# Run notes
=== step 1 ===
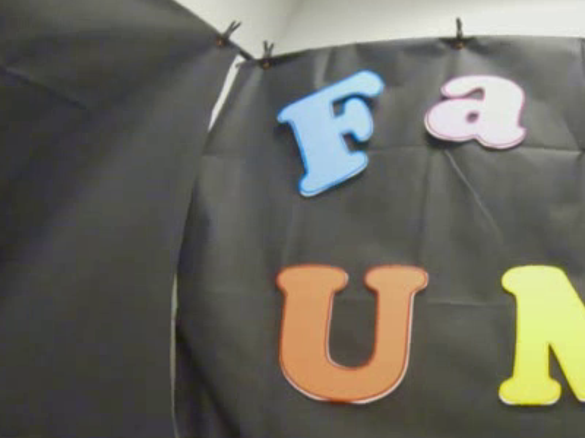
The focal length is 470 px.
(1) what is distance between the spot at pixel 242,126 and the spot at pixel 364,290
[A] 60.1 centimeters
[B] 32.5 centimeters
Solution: [A]
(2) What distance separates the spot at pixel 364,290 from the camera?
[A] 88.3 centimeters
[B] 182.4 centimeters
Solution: [A]
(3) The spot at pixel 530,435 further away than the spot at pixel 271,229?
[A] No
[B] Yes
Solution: [A]
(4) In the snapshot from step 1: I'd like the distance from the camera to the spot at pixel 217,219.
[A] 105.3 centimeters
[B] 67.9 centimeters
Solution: [A]
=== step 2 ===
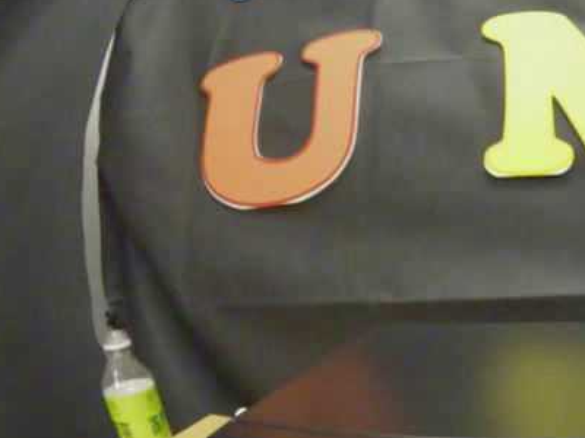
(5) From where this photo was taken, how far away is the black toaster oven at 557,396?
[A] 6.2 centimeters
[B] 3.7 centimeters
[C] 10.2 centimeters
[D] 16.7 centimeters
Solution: [D]
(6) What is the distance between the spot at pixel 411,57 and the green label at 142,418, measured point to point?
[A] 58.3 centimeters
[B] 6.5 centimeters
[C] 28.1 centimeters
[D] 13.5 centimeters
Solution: [A]
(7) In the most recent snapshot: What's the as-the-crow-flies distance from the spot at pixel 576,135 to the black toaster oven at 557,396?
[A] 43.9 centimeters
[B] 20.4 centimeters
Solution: [A]
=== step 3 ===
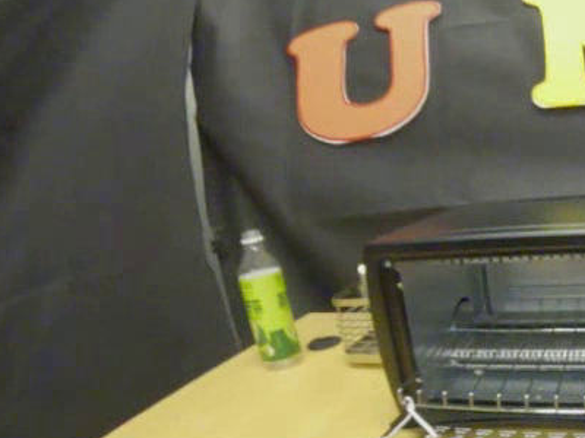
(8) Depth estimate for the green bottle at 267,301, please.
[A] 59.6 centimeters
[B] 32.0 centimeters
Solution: [A]
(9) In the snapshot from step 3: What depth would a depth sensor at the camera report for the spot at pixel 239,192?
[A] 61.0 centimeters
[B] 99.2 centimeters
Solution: [B]
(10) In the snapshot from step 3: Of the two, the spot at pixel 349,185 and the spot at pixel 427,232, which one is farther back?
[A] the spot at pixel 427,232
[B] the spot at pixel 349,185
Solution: [B]
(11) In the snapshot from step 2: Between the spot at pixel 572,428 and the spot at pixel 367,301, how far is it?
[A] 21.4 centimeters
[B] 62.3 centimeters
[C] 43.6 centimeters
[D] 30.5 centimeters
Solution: [C]
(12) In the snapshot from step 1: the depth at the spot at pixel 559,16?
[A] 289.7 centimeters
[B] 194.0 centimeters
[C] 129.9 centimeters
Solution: [C]
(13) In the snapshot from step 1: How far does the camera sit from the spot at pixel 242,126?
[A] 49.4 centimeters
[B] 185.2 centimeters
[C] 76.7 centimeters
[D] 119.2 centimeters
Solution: [D]
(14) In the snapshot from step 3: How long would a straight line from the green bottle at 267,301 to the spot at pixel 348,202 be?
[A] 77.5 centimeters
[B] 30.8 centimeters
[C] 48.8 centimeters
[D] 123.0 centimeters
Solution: [B]
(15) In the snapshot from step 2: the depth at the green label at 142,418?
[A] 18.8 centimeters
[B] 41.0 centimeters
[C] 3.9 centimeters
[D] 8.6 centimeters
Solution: [B]
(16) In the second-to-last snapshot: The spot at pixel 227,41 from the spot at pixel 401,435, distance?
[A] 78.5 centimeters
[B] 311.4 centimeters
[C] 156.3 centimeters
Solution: [A]
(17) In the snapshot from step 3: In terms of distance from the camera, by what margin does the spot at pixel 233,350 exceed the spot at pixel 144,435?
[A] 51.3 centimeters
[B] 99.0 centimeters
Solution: [A]
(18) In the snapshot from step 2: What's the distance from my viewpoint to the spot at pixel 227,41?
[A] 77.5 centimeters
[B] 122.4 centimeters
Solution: [A]
